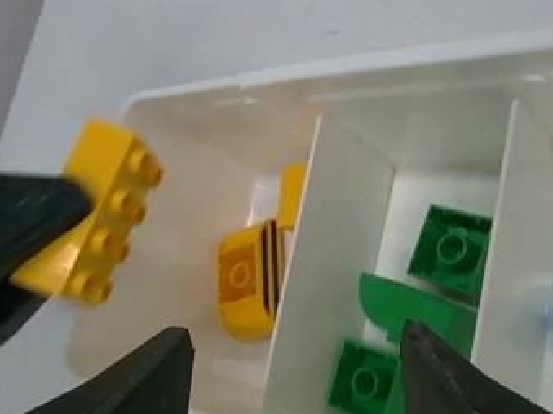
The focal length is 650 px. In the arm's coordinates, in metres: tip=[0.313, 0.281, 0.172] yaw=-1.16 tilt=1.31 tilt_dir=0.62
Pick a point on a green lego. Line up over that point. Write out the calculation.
Green lego: at (451, 251)
Spot straight below the gripper: (528, 403)
Offset right in the image ≈ -0.016 m
Offset up in the image ≈ 0.061 m
Image right, in the arm's axes = (cos(yaw), sin(yaw)) = (cos(-1.16), sin(-1.16)) = (0.399, -0.917)
Image up, in the arm's axes = (-sin(yaw), cos(yaw)) = (0.917, 0.399)
Move = offset right * image right + offset up * image up = -0.016 * (0.399, -0.917) + 0.061 * (0.917, 0.399) = (0.050, 0.039) m
Target = tip + move = (0.313, 0.281) + (0.050, 0.039) = (0.363, 0.320) m
Length of the move = sqrt(0.050^2 + 0.039^2) = 0.063 m
Already lined up (within 0.02 m)? 0.063 >= 0.02, so no
